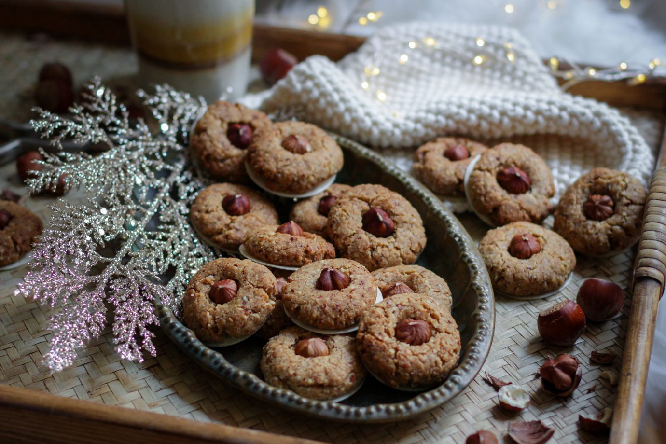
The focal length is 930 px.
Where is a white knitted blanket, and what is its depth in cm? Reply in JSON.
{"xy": [459, 99], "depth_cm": 56.4}
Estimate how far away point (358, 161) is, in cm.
53.6
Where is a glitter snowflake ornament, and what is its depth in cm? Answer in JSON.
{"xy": [117, 222], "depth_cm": 46.7}
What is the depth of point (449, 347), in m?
0.416
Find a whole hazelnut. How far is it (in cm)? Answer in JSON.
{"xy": [561, 324], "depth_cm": 45.0}
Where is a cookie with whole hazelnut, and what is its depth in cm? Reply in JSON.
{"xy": [312, 364], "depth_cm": 41.0}
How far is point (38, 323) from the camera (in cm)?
46.0
